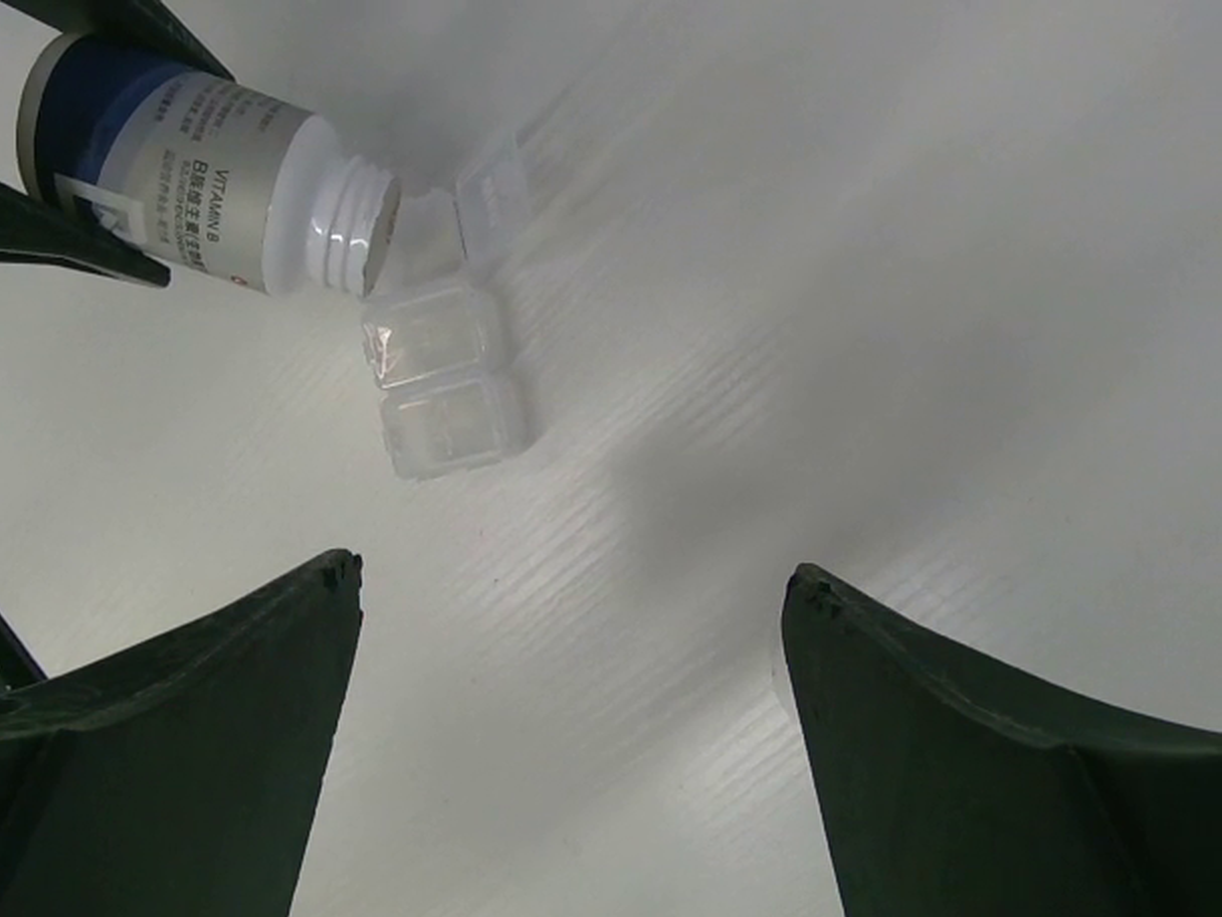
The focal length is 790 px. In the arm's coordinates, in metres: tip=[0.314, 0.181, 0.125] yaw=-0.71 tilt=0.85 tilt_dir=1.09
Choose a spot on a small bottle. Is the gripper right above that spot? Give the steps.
Small bottle: pixel (214, 175)
Where the gripper would land: (655, 521)
Error right in the picture ~ -0.097 m
Error up in the picture ~ 0.090 m
Picture right, in the arm's axes = (cos(yaw), sin(yaw)) = (cos(-0.71), sin(-0.71)) = (0.758, -0.652)
Picture up, in the arm's axes = (-sin(yaw), cos(yaw)) = (0.652, 0.758)
Move = error right * picture right + error up * picture up = -0.097 * (0.758, -0.652) + 0.090 * (0.652, 0.758) = (-0.015, 0.131) m
Goal = tip + move = (0.314, 0.181) + (-0.015, 0.131) = (0.299, 0.312) m
Length of the move = sqrt((-0.015)**2 + 0.131**2) = 0.132 m
Lined up (within 0.02 m)? 0.132 >= 0.02, so no
